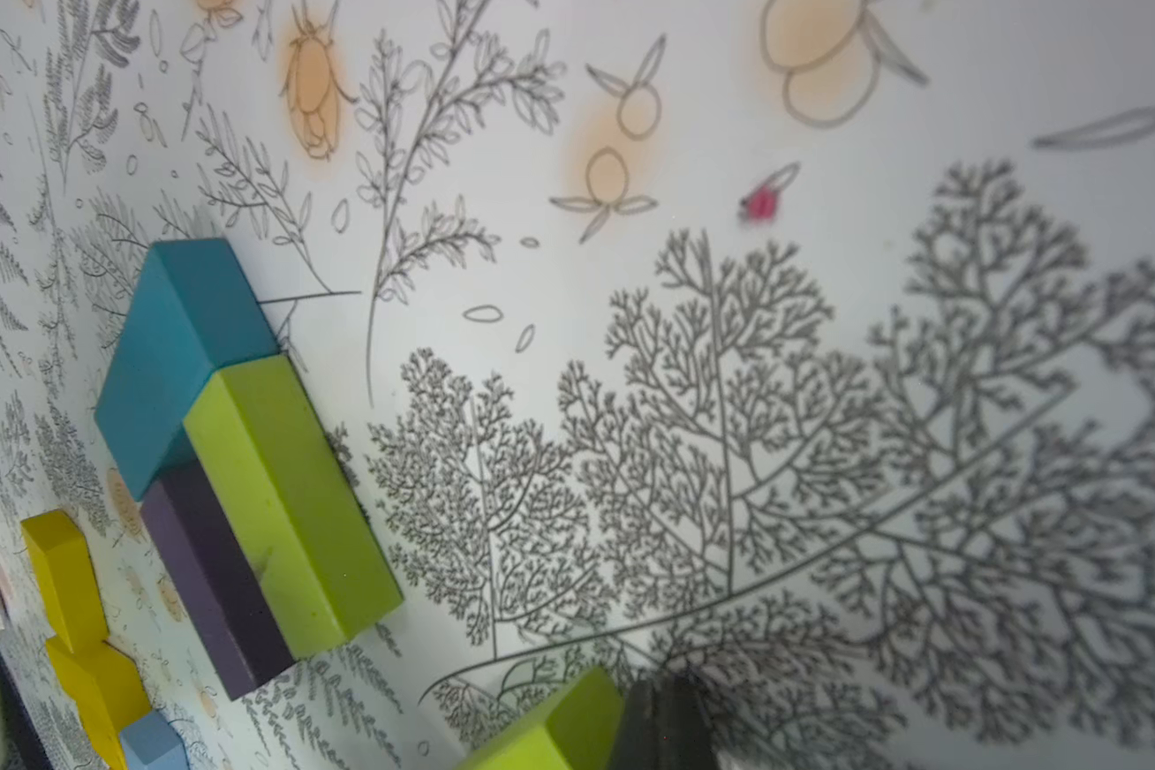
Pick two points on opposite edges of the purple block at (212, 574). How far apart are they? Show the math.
Physical size: about 6.1 cm
Endpoints: (162, 470), (265, 683)
Size in the image = sqrt((265 - 162)^2 + (683 - 470)^2) = 237 px
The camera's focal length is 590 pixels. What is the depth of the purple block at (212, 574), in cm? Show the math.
Depth = focal length * physical size / size in the image = 590 * 6.1 / 237 = 15.2 cm
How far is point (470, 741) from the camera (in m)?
0.14
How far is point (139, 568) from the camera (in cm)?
25.0
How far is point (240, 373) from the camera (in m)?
0.13
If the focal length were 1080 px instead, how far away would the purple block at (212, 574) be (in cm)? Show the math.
Depth = focal length * physical size / size in the image = 1080 * 6.1 / 237 = 27.8 cm
